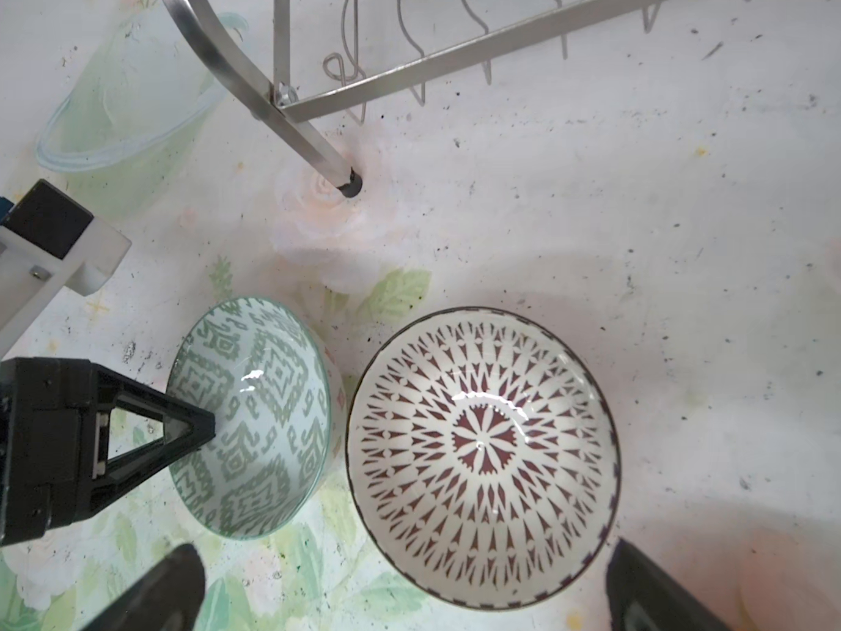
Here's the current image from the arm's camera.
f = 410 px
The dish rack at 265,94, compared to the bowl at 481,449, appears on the left side in the image.
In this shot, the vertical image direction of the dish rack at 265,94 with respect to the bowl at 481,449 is up.
